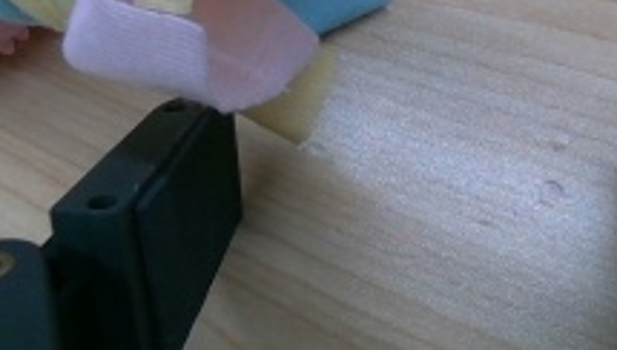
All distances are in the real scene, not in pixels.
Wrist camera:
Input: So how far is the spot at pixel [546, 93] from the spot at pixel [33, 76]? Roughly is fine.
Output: 4 inches.
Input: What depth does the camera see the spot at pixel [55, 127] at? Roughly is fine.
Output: 5 inches.
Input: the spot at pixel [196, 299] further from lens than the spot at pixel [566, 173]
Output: No.
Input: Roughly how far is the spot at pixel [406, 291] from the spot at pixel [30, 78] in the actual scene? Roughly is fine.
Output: 3 inches.
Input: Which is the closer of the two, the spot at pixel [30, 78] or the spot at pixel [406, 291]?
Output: The spot at pixel [406, 291].
